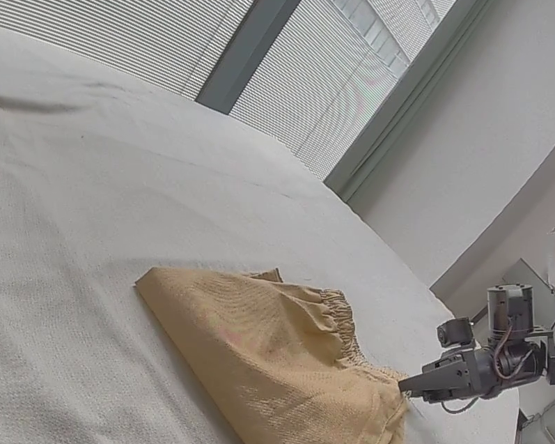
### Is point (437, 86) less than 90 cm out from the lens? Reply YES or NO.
NO.

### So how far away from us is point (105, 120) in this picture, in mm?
601 mm.

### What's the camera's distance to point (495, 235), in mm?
2112 mm.

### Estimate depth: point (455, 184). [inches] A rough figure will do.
79 in.

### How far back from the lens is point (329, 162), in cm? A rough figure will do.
217 cm.

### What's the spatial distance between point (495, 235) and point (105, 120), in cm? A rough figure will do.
225 cm.

